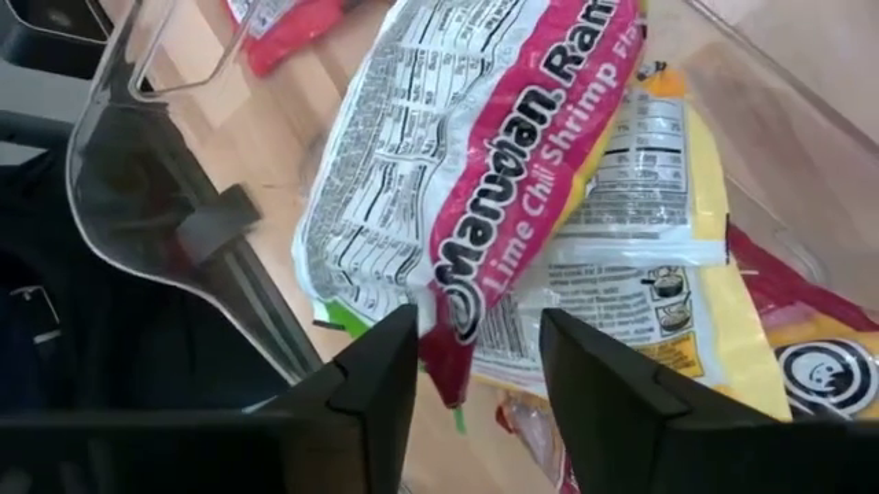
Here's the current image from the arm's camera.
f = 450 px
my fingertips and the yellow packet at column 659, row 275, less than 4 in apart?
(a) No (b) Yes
(b) Yes
